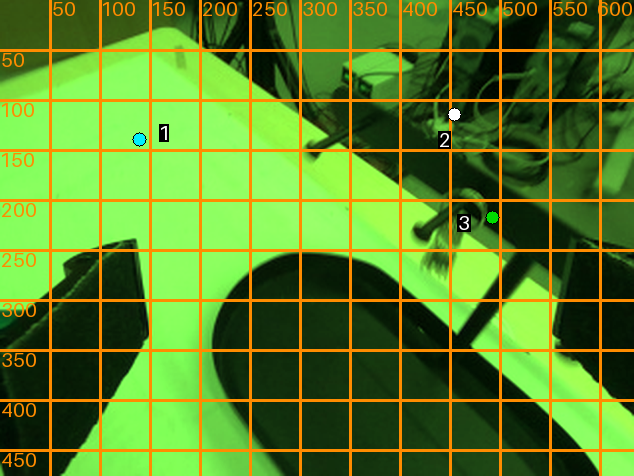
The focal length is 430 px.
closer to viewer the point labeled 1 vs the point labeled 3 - The point labeled 3.
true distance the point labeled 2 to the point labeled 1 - 138.4cm.
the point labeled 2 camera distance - 161.7cm.
